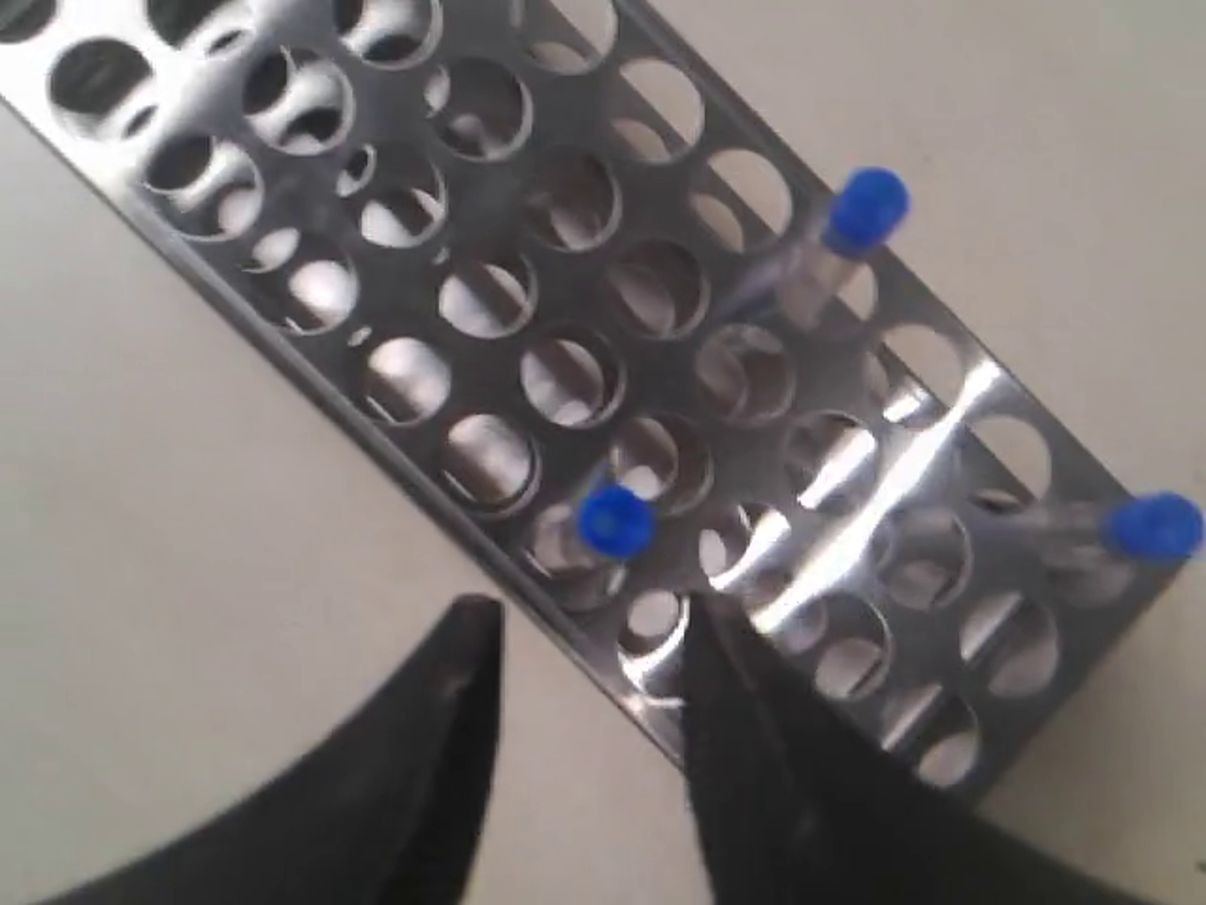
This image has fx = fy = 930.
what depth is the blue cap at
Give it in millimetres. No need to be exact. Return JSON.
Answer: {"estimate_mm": 157}
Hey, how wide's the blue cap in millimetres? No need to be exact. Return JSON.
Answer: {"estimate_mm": 14}
